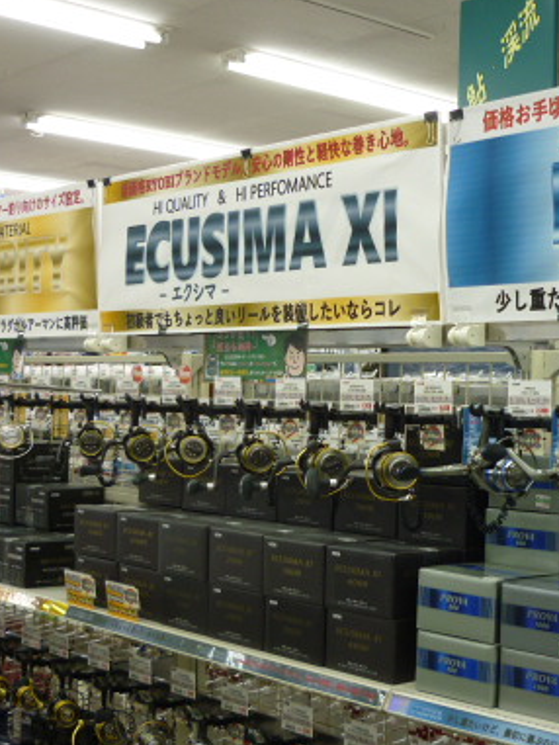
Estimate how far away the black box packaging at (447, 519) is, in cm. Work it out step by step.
Edge pixels: (398, 517), (485, 517)
Actual size ≈ 14.2 cm
Size in pixels = 485 - 398 = 87 px
Focal length ≈ 1190 px
Distance from the camera = focal length · actual size / size in pixels = 1190 · 14.2 / 87 = 194.2 cm
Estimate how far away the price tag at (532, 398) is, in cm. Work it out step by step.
Edge pixels: (506, 398), (553, 398)
Actual size ≈ 6.1 cm
Size in pixels = 553 - 506 = 47 px
Distance from the camera = focal length · actual size / size in pixels = 1190 · 6.1 / 47 = 154.4 cm
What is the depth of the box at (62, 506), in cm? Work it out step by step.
Edge pixels: (15, 502), (103, 502)
Actual size ≈ 20.3 cm
Size in pixels = 103 - 15 = 88 px
Distance from the camera = focal length · actual size / size in pixels = 1190 · 20.3 / 88 = 274.5 cm
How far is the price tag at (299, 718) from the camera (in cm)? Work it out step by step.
Edge pixels: (299, 692), (299, 736)
Actual size ≈ 7.5 cm
Size in pixels = 736 - 692 = 44 px
Distance from the camera = focal length · actual size / size in pixels = 1190 · 7.5 / 44 = 202.8 cm
